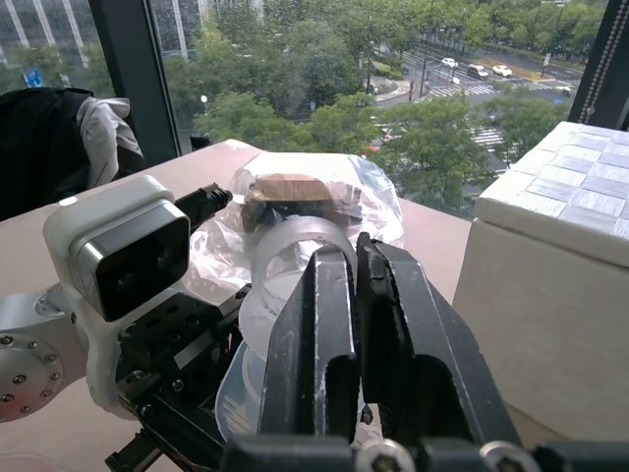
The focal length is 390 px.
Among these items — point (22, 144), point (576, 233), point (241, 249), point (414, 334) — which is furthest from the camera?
point (22, 144)

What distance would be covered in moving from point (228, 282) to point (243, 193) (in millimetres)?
152

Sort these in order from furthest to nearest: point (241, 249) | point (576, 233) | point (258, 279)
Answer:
point (241, 249)
point (576, 233)
point (258, 279)

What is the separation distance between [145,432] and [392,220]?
1.195 feet

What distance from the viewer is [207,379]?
0.175 metres

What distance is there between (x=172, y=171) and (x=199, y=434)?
704 mm

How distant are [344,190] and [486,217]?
23.1 cm

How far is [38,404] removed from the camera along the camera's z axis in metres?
0.211

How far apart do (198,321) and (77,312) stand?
0.051 meters

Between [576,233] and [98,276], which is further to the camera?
[576,233]

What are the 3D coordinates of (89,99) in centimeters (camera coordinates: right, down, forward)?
(-47.9, -30.1, 85.0)

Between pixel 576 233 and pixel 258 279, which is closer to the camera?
pixel 258 279

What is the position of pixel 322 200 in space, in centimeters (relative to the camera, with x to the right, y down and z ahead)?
(1.9, -4.4, 47.9)

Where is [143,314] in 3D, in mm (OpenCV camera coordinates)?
(-74, 35, 175)

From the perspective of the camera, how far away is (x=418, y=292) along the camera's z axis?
0.072 m

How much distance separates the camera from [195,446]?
0.136 meters

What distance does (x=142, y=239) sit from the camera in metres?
0.145

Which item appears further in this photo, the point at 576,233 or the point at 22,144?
the point at 22,144

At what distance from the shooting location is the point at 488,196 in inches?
10.28

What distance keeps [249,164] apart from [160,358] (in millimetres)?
411

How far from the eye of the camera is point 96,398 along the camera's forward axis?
173 mm

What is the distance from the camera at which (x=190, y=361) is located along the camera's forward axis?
168 mm

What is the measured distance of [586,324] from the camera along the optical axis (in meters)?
0.256
